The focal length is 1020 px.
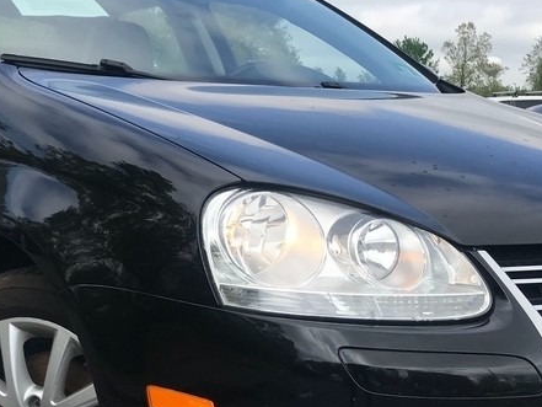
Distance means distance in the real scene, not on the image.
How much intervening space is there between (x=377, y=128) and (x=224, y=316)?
0.76m

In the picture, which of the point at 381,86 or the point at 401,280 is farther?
the point at 381,86

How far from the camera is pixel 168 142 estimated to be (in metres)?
2.03

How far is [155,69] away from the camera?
2807mm

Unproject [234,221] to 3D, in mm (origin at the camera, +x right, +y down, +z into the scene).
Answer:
(-68, 35, 1887)

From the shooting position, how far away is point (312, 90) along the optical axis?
114 inches

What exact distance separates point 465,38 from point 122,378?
6520cm

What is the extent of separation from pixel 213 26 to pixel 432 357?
5.57 ft

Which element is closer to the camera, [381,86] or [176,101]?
[176,101]

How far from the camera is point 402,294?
73.1 inches

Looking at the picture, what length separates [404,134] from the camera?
237cm

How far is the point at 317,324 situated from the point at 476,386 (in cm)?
31

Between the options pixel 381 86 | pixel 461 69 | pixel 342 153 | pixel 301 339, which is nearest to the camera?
pixel 301 339

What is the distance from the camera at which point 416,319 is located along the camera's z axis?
1.84 metres

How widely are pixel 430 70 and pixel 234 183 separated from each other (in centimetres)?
208

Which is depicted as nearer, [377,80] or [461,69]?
[377,80]

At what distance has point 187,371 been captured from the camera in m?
1.86

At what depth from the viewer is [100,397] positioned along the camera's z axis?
78.2 inches

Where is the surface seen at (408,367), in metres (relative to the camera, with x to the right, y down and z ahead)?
(0.24, 0.29, 1.79)

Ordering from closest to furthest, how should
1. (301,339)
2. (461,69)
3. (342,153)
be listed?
(301,339) → (342,153) → (461,69)

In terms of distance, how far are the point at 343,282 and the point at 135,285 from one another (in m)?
0.39

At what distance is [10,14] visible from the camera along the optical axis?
280 cm

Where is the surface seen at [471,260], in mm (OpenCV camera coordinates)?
(378, 107, 1917)
